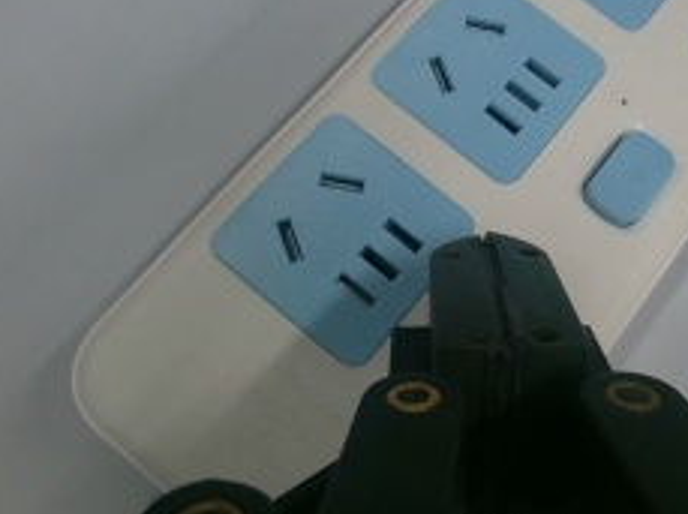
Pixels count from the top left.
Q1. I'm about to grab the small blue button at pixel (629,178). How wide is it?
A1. The small blue button at pixel (629,178): about 1.2cm.

